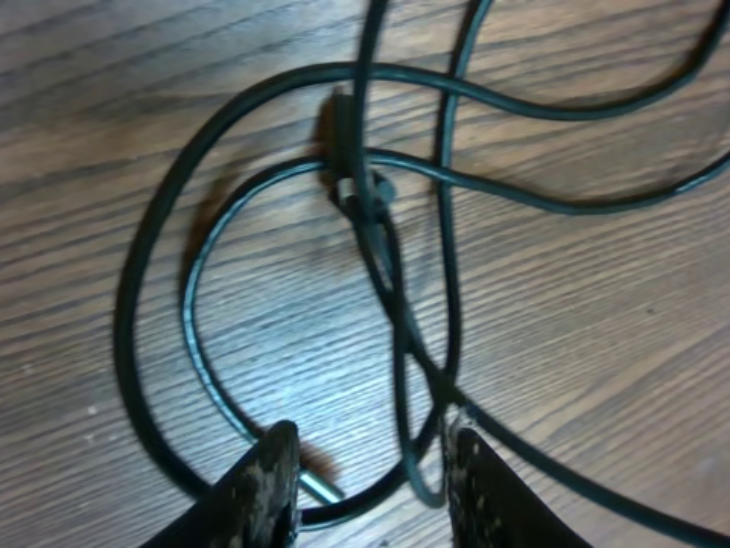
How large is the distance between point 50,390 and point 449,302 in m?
0.14

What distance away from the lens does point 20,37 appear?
0.12 meters

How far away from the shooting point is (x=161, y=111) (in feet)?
0.45

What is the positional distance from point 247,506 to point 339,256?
0.360 feet

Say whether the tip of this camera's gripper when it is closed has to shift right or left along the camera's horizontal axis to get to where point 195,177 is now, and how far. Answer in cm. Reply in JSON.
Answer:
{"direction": "left", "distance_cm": 5.2}

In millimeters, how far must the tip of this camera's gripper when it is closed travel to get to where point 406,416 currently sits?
105

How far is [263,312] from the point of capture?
0.547ft

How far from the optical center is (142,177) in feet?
0.47

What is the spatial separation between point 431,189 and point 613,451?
0.18 meters

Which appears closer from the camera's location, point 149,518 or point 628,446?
point 149,518

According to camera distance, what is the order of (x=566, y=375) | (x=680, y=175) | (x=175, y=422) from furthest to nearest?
(x=566, y=375) → (x=680, y=175) → (x=175, y=422)

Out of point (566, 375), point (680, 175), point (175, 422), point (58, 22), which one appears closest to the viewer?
point (58, 22)

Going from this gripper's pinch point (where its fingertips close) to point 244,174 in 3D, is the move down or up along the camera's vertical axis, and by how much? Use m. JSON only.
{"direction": "up", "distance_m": 0.064}

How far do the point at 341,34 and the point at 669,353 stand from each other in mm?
208

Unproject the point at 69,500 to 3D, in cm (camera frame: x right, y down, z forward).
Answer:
(-10.1, 7.7, 17.1)

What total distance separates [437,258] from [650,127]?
0.10 m

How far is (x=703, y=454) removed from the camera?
27.0 cm

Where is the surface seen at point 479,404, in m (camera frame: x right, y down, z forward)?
(0.049, 0.055, 0.208)

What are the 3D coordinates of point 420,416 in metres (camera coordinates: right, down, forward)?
(0.023, 0.058, 0.202)

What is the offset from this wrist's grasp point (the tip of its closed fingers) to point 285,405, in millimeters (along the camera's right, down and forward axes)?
(-31, 14, 87)

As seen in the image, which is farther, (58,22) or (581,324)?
(581,324)

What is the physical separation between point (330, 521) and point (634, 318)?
0.16 metres

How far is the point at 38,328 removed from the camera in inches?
5.84

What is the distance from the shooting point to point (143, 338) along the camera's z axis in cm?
15.8

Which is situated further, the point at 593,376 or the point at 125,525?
the point at 593,376

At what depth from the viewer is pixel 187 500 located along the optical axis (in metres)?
0.18

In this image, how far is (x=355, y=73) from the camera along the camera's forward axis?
0.483 feet
